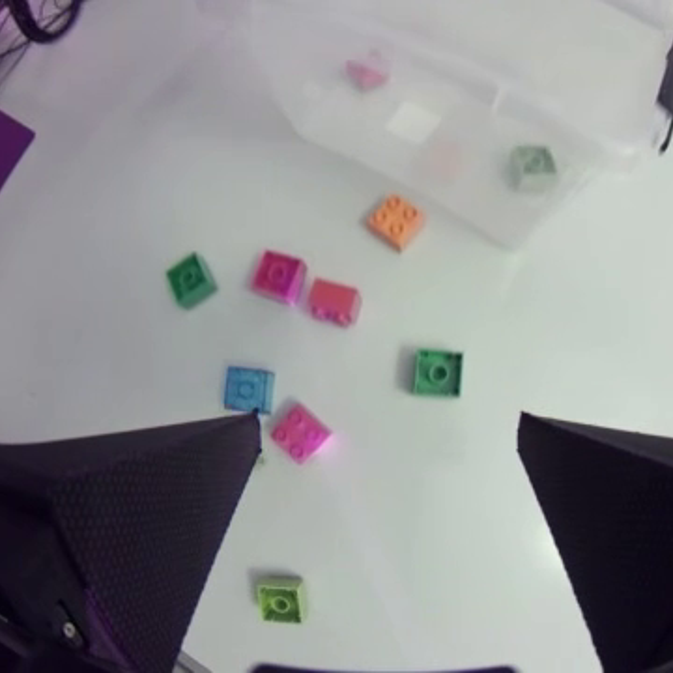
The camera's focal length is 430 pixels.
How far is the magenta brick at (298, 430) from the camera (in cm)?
29.3
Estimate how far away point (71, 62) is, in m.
0.426
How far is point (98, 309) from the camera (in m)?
0.325
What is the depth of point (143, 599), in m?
0.049
